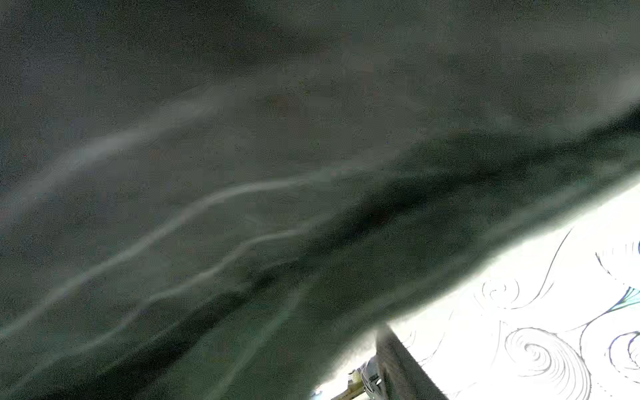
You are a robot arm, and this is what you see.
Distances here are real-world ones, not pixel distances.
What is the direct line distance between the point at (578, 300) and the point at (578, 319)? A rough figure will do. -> Approximately 4 cm
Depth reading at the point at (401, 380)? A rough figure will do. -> Approximately 7 cm
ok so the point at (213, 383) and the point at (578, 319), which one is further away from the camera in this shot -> The point at (578, 319)
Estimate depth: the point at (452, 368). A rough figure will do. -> Approximately 68 cm
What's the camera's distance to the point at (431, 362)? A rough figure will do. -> Approximately 72 cm
